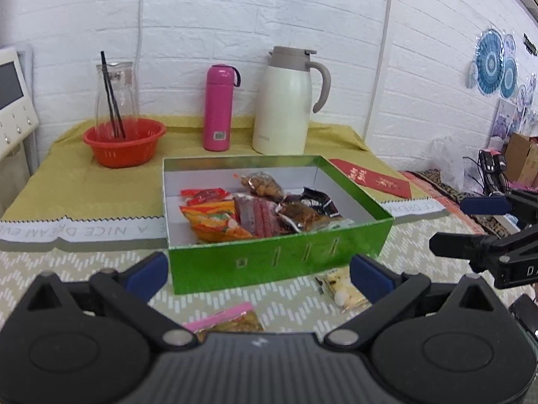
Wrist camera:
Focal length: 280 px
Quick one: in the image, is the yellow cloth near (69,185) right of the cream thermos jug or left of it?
left
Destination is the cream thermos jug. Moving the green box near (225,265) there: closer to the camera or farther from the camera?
farther
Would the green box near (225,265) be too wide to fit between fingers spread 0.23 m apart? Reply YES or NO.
YES
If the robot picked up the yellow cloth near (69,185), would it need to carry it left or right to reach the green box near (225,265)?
right
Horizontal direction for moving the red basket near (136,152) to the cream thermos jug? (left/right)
right
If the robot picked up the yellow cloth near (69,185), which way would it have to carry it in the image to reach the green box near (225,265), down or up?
down
